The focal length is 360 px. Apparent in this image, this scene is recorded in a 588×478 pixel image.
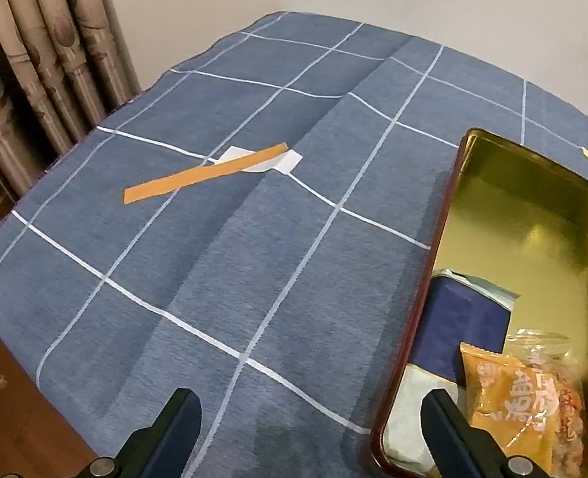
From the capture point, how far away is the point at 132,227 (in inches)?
9.82

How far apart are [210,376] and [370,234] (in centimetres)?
13.6

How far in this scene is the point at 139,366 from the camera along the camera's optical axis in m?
0.180

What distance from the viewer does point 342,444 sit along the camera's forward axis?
0.512 feet

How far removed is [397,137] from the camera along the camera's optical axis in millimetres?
301

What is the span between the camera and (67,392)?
174 mm

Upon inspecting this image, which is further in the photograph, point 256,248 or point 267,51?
point 267,51

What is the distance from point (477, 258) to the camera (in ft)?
0.726

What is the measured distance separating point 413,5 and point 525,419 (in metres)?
0.526

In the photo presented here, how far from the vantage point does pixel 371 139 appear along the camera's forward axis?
29.4cm

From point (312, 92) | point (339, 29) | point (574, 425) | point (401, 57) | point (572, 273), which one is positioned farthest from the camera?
point (339, 29)

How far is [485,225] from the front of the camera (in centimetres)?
23.9

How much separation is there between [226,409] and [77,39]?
0.908 m

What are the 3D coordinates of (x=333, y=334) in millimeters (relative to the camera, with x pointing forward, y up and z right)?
(191, -52, 22)

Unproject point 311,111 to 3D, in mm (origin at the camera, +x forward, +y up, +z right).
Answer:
(326, 122, 15)

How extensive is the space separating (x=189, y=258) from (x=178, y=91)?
0.235m

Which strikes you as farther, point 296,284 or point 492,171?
point 492,171
